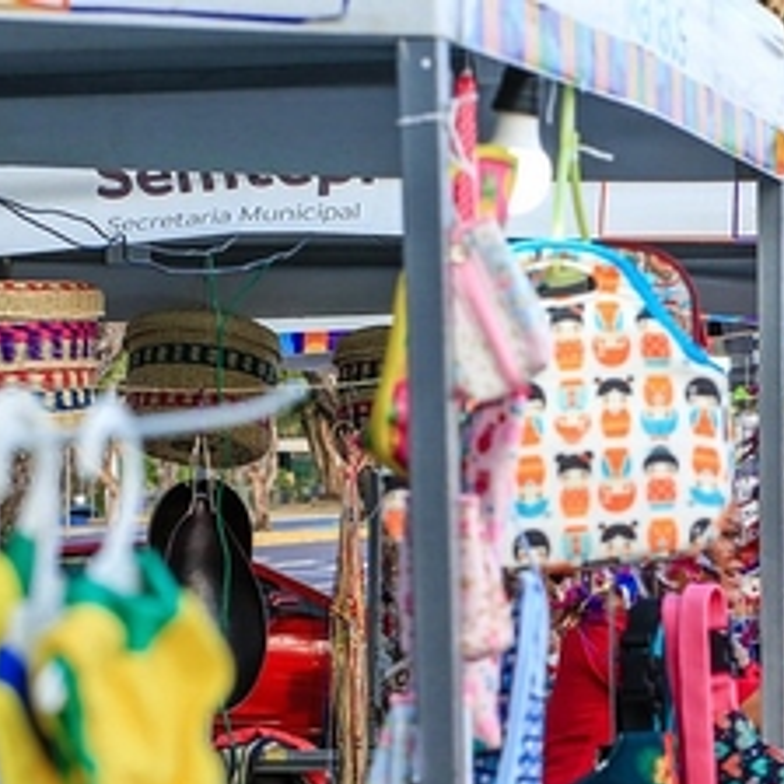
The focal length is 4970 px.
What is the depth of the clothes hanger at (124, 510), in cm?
435.0
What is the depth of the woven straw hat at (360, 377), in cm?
1293.6
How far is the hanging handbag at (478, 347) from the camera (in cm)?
566.3
